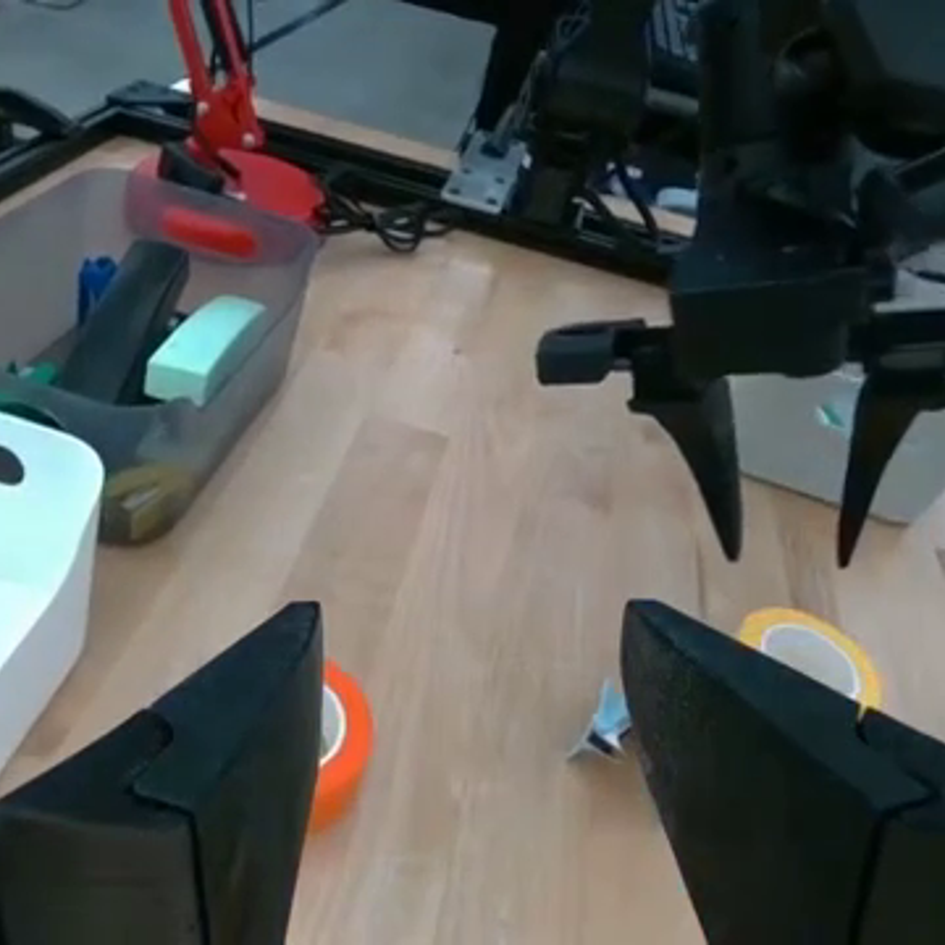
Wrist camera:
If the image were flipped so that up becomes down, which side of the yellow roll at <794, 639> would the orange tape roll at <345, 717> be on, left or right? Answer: Left.
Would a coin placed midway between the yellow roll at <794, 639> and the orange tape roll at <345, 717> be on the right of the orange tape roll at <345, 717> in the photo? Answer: Yes.
